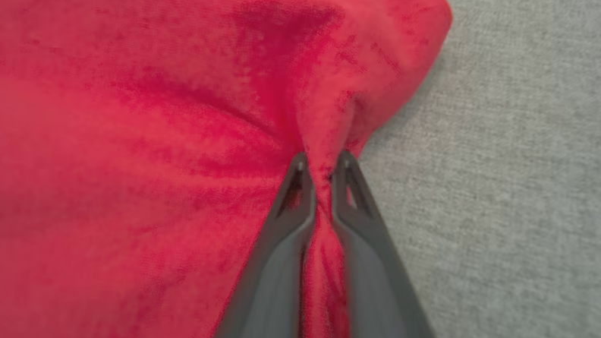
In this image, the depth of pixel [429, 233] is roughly 3.8 in.
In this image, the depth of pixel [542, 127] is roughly 4.0 in.
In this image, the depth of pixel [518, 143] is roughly 4.0 in.
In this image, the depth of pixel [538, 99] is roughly 4.2 in.
